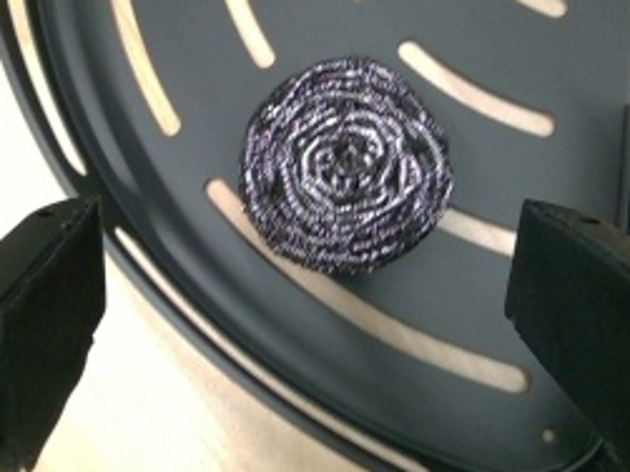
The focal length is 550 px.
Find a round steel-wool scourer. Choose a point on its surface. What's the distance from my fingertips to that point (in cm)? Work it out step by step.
Where the fingertips would meet: at (295, 217), depth ≈ 11.2 cm
Round steel-wool scourer: at (347, 174), depth ≈ 14.1 cm
Forward = object depth - fingertip depth = 14.1 - 11.2 = 2.9 cm
Right of the fingertips ≈ 1.6 cm
Down from the fingertips ≈ -0.9 cm
Straight-line distance = √(forward² + right² + down²) = √(2.9² + 1.6² + (-0.9)²) = 3.4 cm
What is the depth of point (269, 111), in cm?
15.1
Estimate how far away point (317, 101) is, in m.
0.15
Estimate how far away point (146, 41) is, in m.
0.20
